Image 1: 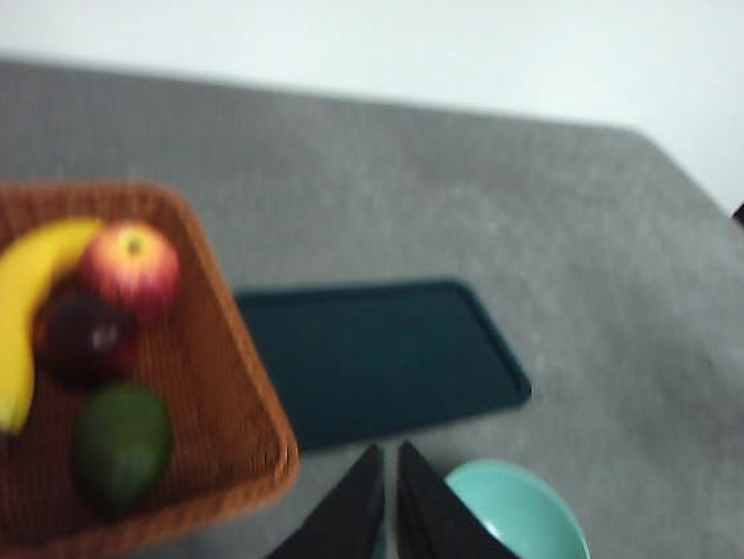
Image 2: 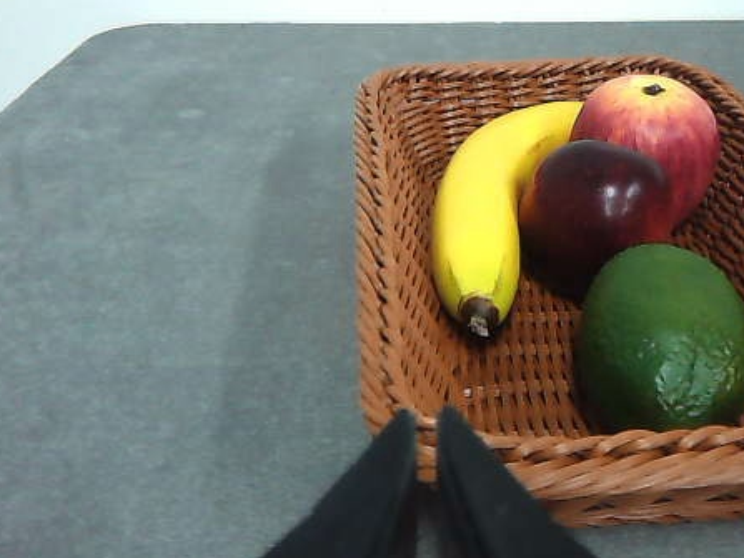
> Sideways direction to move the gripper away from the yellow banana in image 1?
right
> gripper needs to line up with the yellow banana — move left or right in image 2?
right
